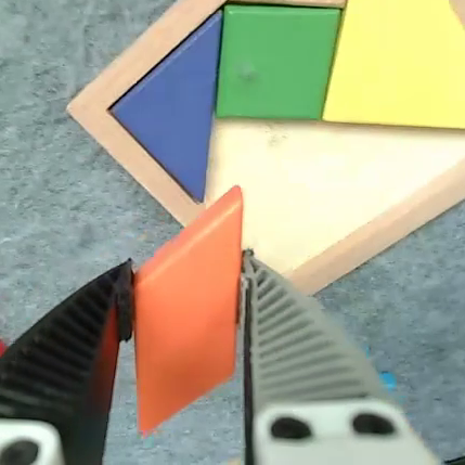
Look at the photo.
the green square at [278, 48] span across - 0.034 m
